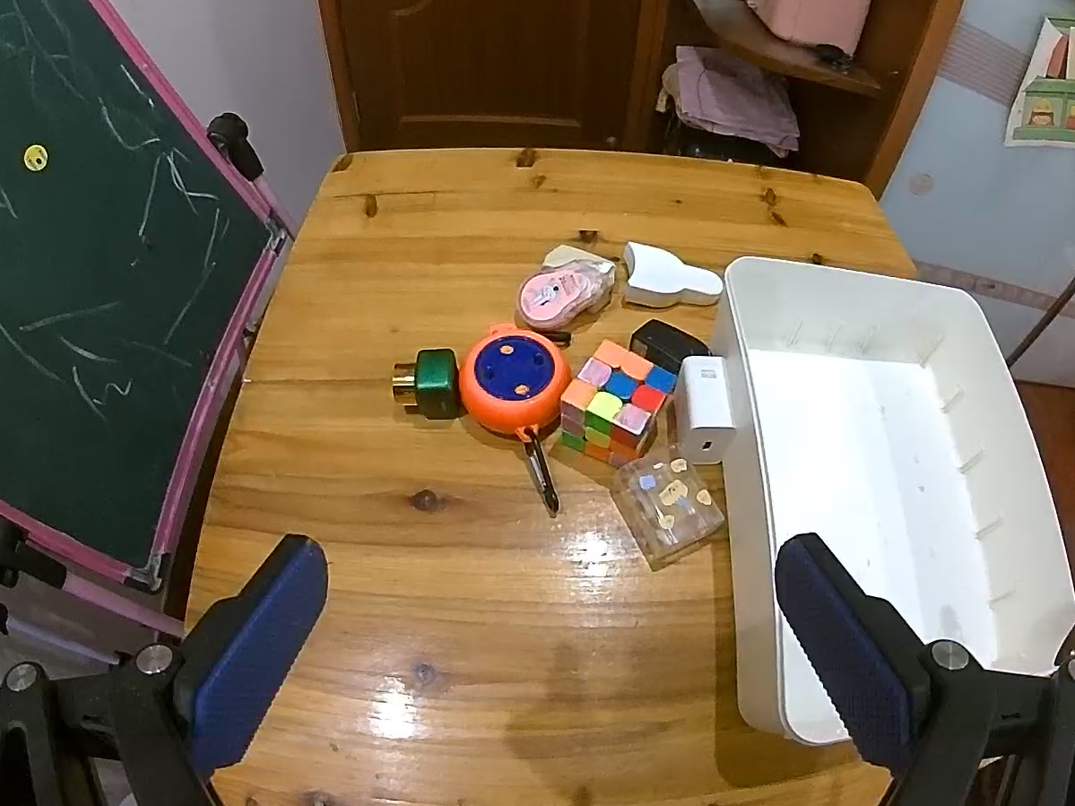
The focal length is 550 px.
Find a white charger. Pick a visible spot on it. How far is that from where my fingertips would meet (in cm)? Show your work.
Where the fingertips would meet: pixel (544, 526), depth ≈ 13.1 cm
White charger: pixel (704, 410), depth ≈ 33.4 cm
Forward = object depth − fingertip depth = 33.4 − 13.1 = 20.3 cm
Right of the fingertips ≈ 9.9 cm
Down from the fingertips ≈ -1.8 cm
Distance = √(forward² + right² + down²) = √(20.3² + 9.9² + (-1.8)²) = 22.7 cm
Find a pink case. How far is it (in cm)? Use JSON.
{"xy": [556, 298], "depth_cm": 41.5}
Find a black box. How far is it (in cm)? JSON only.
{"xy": [666, 341], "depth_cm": 40.1}
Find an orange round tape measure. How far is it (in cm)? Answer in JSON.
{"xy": [514, 383], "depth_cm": 36.2}
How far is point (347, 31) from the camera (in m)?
1.21
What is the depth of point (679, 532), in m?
0.32
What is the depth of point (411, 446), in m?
0.37
